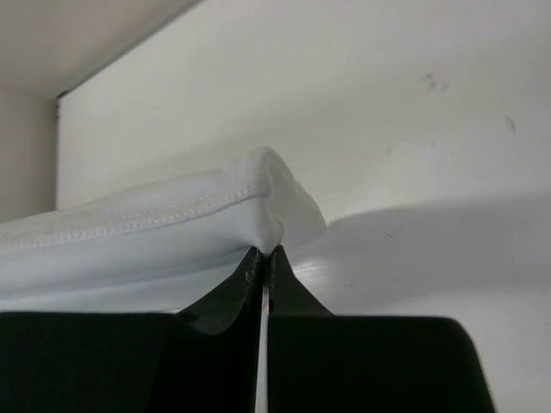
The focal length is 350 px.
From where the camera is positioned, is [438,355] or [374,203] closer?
[438,355]

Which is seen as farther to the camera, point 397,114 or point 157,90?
point 157,90

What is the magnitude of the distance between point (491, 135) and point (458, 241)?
4.27 inches

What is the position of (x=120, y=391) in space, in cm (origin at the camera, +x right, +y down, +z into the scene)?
(-1.3, 1.6, 3.0)

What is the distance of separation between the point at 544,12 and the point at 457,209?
0.20 meters

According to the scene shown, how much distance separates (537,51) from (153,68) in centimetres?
57.1

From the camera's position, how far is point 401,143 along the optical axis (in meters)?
0.38

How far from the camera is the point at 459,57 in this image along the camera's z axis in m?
0.36

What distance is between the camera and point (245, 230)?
0.15 meters

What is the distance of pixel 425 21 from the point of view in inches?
14.95

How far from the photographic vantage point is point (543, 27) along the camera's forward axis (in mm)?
320

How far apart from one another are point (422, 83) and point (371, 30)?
0.10 m

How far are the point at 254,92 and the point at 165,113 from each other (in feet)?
0.62

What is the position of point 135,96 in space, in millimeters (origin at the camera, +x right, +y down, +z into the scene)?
(-262, -205, 658)

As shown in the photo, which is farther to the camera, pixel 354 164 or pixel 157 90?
pixel 157 90

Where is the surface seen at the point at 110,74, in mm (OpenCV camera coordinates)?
(-332, -267, 711)

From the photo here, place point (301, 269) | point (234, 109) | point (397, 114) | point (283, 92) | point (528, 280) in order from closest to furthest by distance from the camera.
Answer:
1. point (528, 280)
2. point (397, 114)
3. point (301, 269)
4. point (283, 92)
5. point (234, 109)

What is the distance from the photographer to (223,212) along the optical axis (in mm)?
148

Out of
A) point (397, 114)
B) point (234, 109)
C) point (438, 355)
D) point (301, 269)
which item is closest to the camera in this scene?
point (438, 355)

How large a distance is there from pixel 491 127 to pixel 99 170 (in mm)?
666

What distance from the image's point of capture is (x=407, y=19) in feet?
1.28

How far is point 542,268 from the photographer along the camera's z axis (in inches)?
11.90

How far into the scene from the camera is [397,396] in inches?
1.15
